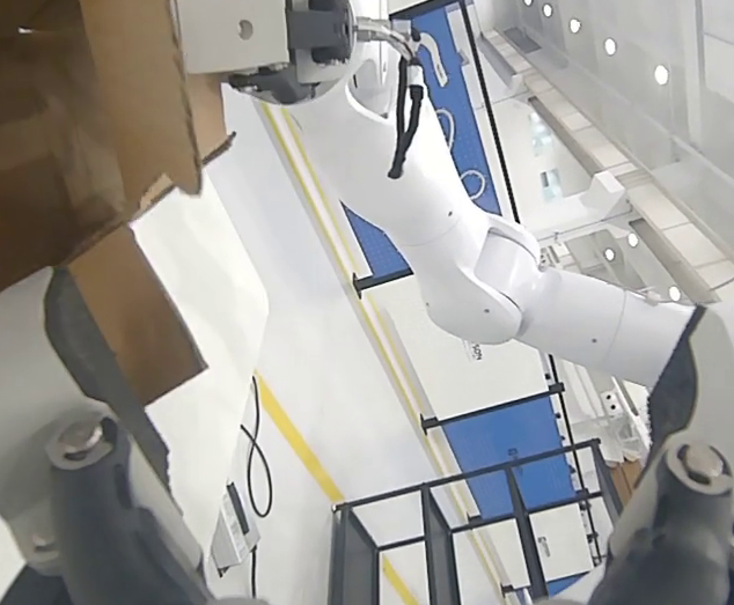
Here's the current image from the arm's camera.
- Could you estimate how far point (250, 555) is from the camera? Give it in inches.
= 66
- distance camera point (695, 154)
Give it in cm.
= 480
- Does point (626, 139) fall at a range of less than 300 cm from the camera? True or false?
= false
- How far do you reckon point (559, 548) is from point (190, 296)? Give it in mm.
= 4351
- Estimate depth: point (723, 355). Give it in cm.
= 10
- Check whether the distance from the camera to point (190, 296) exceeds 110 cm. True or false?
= false
